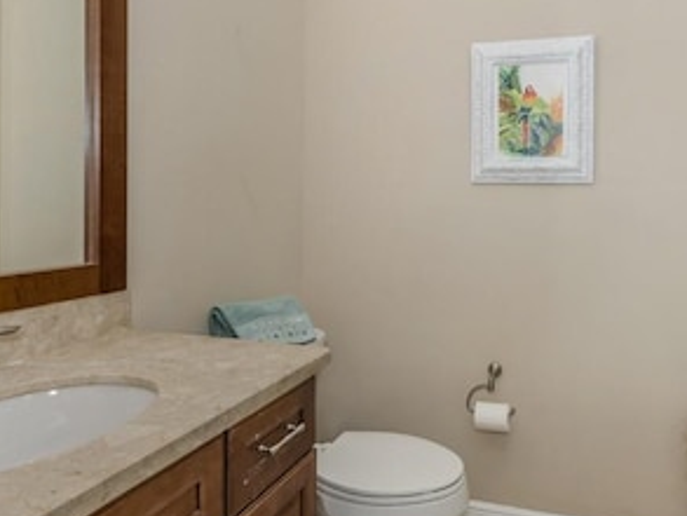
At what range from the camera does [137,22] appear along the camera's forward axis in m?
1.53

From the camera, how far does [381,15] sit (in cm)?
212

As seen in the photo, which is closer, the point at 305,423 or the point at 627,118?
the point at 305,423

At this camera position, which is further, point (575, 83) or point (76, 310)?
point (575, 83)

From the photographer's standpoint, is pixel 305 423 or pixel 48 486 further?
pixel 305 423

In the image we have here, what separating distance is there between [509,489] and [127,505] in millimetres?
1568

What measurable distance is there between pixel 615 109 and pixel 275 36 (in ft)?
3.80

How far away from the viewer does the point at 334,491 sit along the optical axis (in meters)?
1.64

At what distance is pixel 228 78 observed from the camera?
6.07 feet

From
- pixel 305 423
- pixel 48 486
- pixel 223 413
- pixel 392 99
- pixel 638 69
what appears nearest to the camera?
pixel 48 486

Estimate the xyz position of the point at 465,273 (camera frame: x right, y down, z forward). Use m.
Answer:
(0.44, 0.04, 2.07)

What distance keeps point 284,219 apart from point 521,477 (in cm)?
120

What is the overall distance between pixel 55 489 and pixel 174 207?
1028mm

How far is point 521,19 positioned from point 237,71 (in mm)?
935

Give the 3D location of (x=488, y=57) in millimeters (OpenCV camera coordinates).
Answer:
(497, -679, 1933)

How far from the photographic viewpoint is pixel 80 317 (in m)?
1.43

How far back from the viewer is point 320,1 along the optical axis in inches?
87.2

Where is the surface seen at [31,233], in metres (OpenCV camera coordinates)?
(-0.62, -0.06, 1.35)

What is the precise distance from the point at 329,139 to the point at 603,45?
102cm

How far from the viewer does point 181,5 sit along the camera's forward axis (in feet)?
5.43

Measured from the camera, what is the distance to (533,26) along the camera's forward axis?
1.88 metres

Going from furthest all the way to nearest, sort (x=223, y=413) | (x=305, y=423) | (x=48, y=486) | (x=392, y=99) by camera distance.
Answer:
1. (x=392, y=99)
2. (x=305, y=423)
3. (x=223, y=413)
4. (x=48, y=486)

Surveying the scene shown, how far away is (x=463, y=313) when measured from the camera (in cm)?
209
